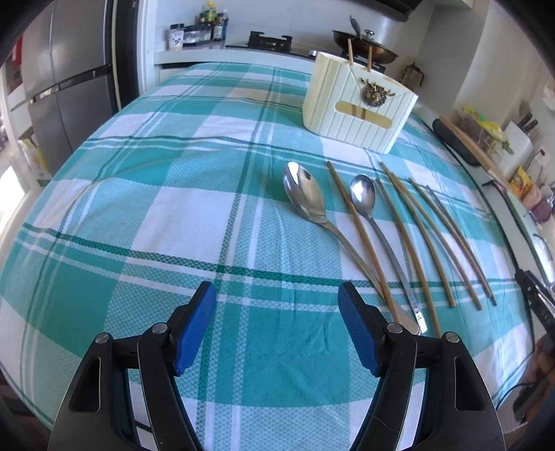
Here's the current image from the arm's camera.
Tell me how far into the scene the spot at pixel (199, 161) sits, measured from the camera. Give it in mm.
That's 217 mm.

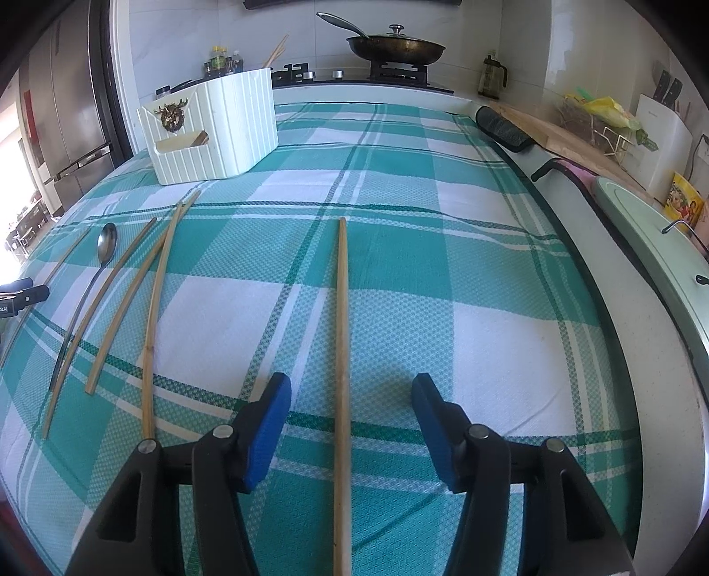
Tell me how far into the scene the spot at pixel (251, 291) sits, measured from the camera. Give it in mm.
That's 161 mm.

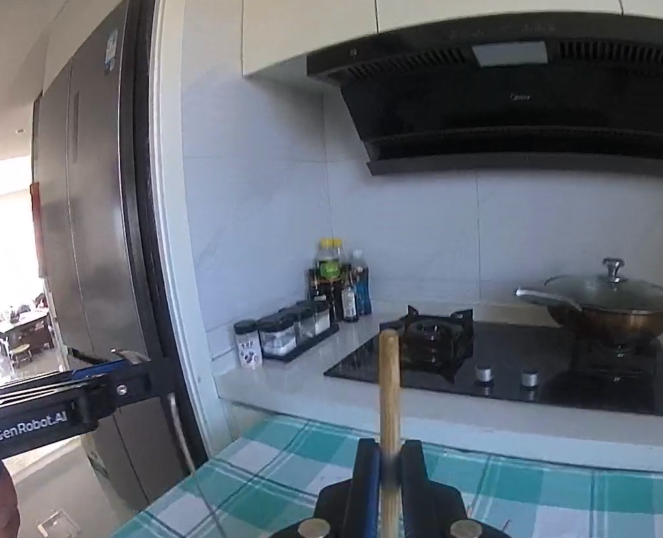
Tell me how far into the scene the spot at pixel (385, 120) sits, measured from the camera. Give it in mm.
That's 1003 mm.

